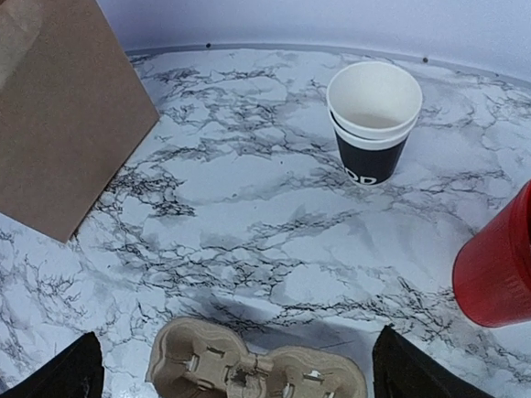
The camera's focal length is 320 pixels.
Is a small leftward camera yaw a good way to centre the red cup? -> no
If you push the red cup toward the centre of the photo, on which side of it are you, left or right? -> right
